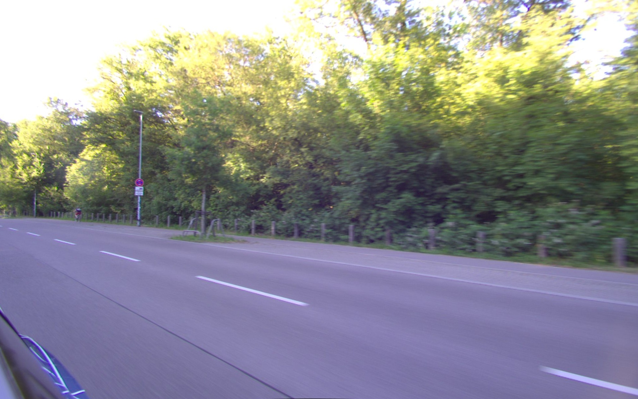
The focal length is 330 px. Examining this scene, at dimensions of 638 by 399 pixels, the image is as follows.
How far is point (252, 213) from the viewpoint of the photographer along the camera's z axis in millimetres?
20355

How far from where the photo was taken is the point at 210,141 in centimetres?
1344

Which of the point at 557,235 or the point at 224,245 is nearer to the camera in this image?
the point at 557,235

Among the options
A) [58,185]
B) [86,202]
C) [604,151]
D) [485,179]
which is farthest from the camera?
[58,185]

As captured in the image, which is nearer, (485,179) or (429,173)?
(429,173)

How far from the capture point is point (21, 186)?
1786 inches

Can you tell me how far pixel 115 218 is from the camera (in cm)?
3557

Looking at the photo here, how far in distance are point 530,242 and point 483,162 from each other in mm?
3815

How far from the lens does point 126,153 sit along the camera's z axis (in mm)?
26544

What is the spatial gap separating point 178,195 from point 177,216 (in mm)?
2715

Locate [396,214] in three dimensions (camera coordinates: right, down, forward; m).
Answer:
(3.13, 0.60, 12.57)

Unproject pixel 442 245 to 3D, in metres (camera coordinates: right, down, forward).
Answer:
(4.28, 1.51, 11.04)

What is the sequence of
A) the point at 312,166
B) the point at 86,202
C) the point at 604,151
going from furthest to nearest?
the point at 86,202 → the point at 312,166 → the point at 604,151

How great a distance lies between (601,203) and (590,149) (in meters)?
1.60

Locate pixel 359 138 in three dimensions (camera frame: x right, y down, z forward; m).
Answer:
(2.18, -2.81, 15.95)

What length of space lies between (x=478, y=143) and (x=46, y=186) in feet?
179

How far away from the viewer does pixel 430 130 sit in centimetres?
1116

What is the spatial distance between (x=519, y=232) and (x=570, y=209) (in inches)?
63.3

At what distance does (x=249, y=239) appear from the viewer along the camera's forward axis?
1603 centimetres

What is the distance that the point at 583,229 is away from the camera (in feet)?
27.1

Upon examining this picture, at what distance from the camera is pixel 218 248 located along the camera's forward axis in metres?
11.4

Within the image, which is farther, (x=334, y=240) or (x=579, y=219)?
(x=334, y=240)

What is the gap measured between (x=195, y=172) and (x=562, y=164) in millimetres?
13483
